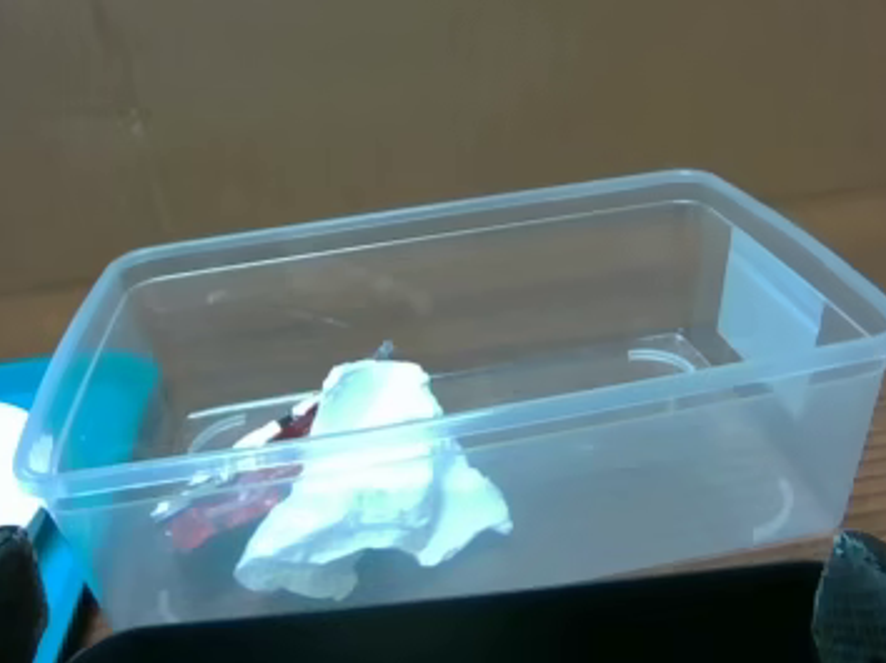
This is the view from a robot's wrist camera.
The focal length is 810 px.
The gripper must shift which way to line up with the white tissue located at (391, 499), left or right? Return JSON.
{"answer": "left"}
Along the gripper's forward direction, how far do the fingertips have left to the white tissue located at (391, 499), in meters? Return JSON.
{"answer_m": 0.156}
